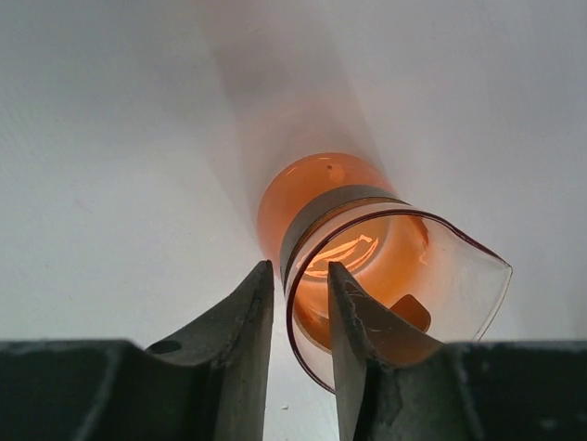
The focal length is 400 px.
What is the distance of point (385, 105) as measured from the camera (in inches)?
9.47

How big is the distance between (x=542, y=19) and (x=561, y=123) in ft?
0.216

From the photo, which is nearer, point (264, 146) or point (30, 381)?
point (30, 381)

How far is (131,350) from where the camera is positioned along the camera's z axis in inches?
1.45

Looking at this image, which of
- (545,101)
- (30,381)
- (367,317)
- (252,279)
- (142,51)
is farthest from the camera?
(545,101)

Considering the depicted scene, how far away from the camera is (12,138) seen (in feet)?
0.748

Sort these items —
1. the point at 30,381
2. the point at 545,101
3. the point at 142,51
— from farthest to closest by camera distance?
the point at 545,101 > the point at 142,51 > the point at 30,381

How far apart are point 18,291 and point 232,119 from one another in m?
0.171

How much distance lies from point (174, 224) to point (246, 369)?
182mm

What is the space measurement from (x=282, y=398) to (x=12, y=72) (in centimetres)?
26.2

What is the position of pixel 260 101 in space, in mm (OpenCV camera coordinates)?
(-19, -69, 234)

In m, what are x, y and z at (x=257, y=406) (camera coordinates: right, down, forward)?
(-0.009, 0.046, 0.098)

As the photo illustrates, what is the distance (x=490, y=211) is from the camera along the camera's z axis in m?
0.263

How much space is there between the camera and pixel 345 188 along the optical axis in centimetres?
23.4

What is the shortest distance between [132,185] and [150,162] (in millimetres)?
18

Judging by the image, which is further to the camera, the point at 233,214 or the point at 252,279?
the point at 233,214

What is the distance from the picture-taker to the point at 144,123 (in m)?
0.232

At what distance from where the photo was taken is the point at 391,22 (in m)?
0.229

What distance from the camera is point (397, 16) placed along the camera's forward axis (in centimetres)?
22.9

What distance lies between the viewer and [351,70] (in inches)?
9.21

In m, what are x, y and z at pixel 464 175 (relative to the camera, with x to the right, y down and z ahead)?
(0.111, -0.029, 0.255)
